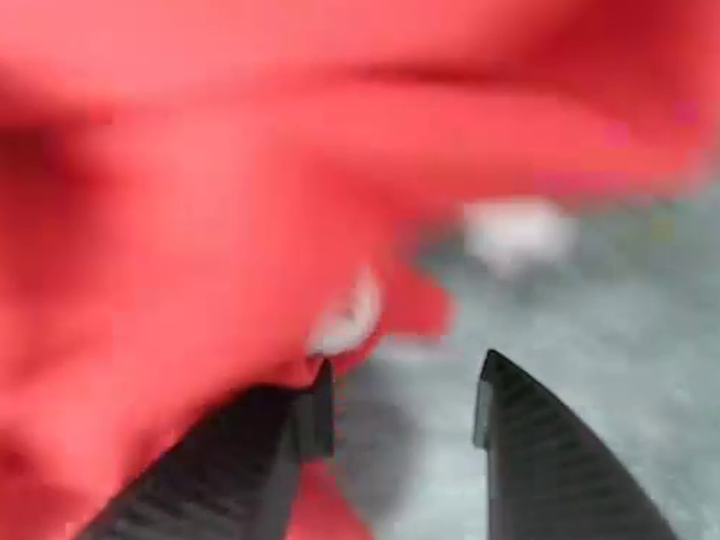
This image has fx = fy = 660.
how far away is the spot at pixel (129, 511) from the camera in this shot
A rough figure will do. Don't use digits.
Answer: Nine centimetres
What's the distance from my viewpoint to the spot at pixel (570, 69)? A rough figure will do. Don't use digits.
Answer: Ten centimetres
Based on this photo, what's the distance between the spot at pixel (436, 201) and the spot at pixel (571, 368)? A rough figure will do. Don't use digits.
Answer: Seven centimetres
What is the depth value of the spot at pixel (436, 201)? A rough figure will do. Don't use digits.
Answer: Ten centimetres
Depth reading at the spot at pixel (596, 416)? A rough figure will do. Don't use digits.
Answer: Fifteen centimetres
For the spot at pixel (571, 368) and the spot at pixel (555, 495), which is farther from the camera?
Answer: The spot at pixel (571, 368)
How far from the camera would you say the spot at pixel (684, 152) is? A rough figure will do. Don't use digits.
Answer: Ten centimetres
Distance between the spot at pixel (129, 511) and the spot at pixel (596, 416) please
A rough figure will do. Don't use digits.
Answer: Eleven centimetres
